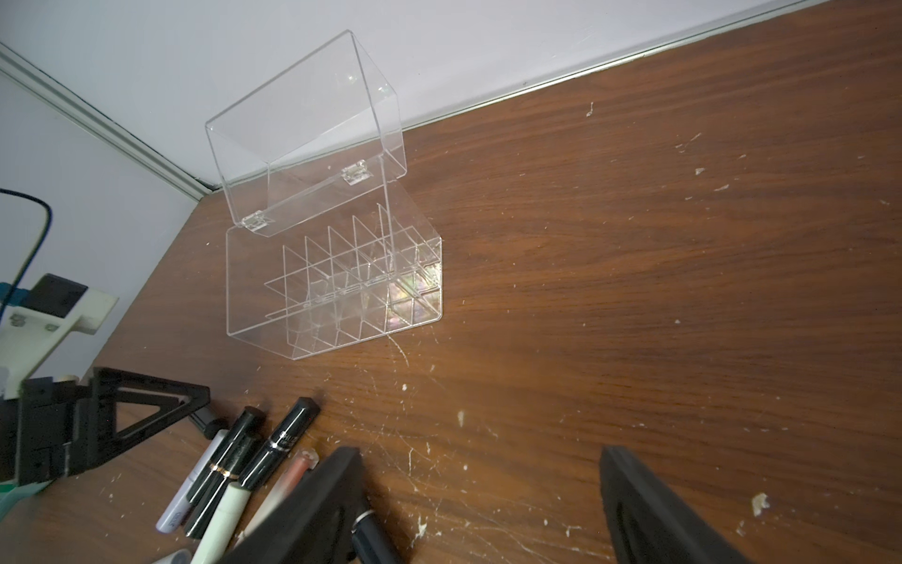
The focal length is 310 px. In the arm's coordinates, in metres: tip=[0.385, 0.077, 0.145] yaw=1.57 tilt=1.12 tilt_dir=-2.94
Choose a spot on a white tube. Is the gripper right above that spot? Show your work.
White tube: at (221, 527)
Spot straight below the gripper: (546, 491)
Offset right in the image: about -0.265 m
Offset up in the image: about -0.020 m
Image right, in the arm's axes = (cos(yaw), sin(yaw)) = (cos(1.57), sin(1.57)) = (0.001, 1.000)
Image up, in the arm's axes = (-sin(yaw), cos(yaw)) = (-1.000, 0.001)
Move = offset right * image right + offset up * image up = -0.265 * (0.001, 1.000) + (-0.020) * (-1.000, 0.001) = (0.020, -0.265) m
New position = tip + move = (0.385, 0.077) + (0.020, -0.265) = (0.405, -0.188) m
Distance to move = sqrt(0.020^2 + (-0.265)^2) = 0.266 m
Lined up (within 0.02 m)? 0.266 >= 0.02, so no
